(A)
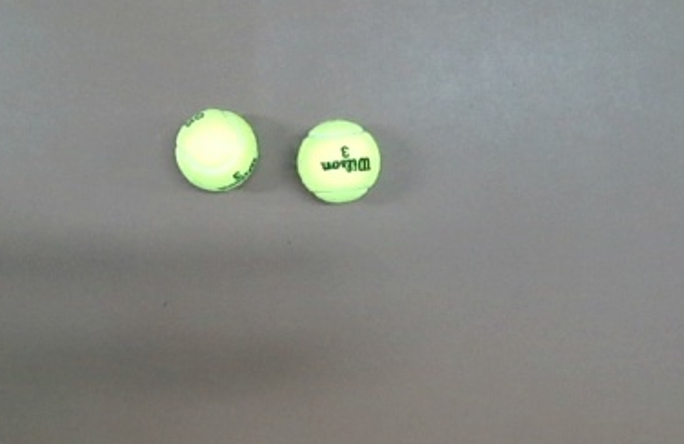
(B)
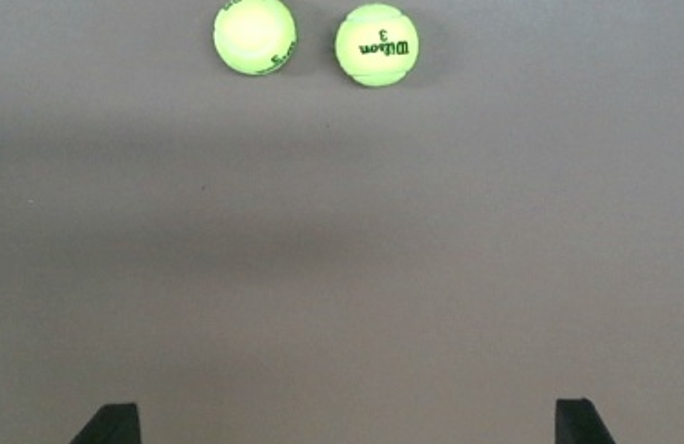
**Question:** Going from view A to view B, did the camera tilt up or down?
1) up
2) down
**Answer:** 2

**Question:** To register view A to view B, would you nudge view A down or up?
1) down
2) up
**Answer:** 2

